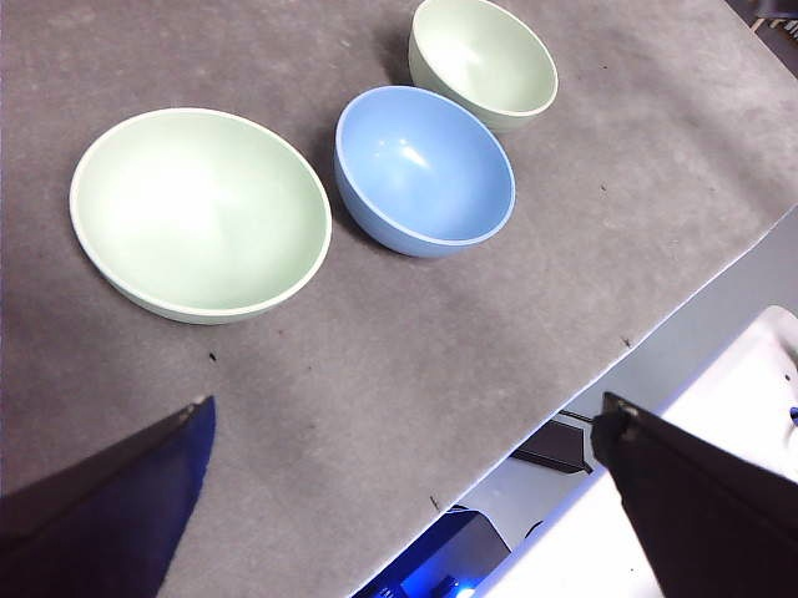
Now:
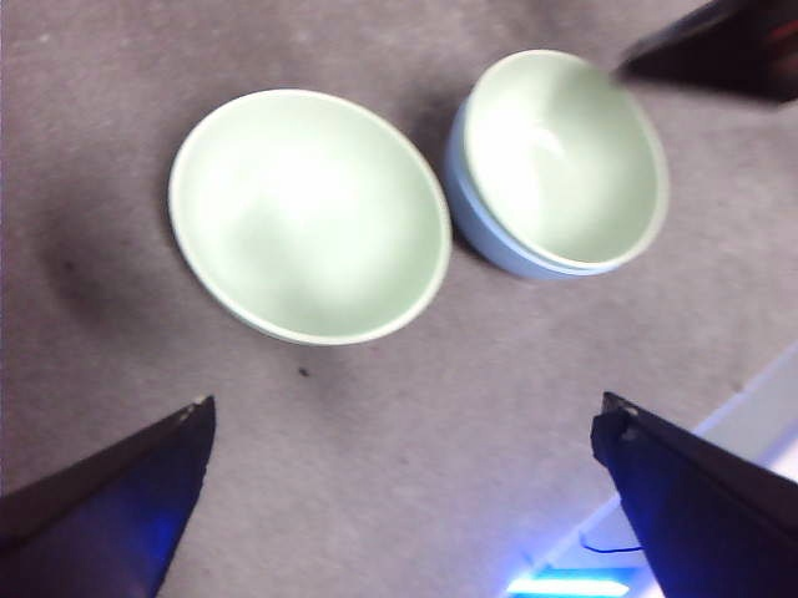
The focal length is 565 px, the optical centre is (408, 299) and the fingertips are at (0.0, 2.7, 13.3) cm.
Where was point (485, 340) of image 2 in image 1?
[385, 318]
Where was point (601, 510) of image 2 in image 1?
[503, 456]
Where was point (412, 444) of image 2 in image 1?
[320, 411]
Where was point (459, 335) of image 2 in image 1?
[360, 315]
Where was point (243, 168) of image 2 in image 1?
[143, 180]
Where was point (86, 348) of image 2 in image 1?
[8, 348]
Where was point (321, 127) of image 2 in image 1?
[212, 139]
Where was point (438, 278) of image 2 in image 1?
[326, 248]
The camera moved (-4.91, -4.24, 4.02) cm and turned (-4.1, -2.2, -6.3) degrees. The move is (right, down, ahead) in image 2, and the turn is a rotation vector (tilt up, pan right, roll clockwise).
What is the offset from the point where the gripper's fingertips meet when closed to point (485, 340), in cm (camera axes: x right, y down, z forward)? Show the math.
In image 1: (385, 318)
Lens distortion: small
With the camera's turn undone = (385, 318) rotated by (4.1, 2.2, 6.3) degrees = (407, 276)
Disparity in x = 407 - 485 = -78 px
Pixels from centre = 407 - 408 = -1 px
Depth = (focal length × move right - pixels from centre × move ahead) / disparity = (565 × (-4.91) - (-1) × 4.02) / (-78) = (-2774.15 - (-4.02)) / (-78) = -2770.13 / (-78) = 35.5 cm
Right of the camera = (x - centre x) × depth / focal length = (485 - 408) × 35.5 / 565 = 4.8 cm
Down from the camera = (y - centre y) × depth / focal length = (340 - 299) × 35.5 / 565 = 2.6 cm
Offset = (right, down, depth) - fingertips = (4.8, 2.6, 35.5) - (0.0, 2.7, 13.3) = (4.8, -0.1, 22.2) cm
Between the fingers? no
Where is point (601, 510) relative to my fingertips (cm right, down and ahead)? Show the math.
In image 1: (503, 456)
Lens distortion: small
With the camera's turn undone = (503, 456) rotated by (4.1, 2.2, 6.3) degrees = (508, 425)
Disparity in x = 508 - 601 = -93 px
Pixels from centre = 508 - 408 = 100 px
Depth = (focal length × move right - pixels from centre × move ahead) / disparity = (565 × (-4.91) - 100 × 4.02) / (-93) = (-2774.15 - 402) / (-93) = -3176.15 / (-93) = 34.2 cm
Right of the camera = (x - centre x) × depth / focal length = (601 - 408) × 34.2 / 565 = 11.7 cm
Down from the camera = (y - centre y) × depth / focal length = (510 - 299) × 34.2 / 565 = 12.8 cm
Offset = (right, down, depth) - fingertips = (11.7, 12.8, 34.2) - (0.0, 2.7, 13.3) = (11.7, 10.1, 20.9) cm
Between the fingers? no
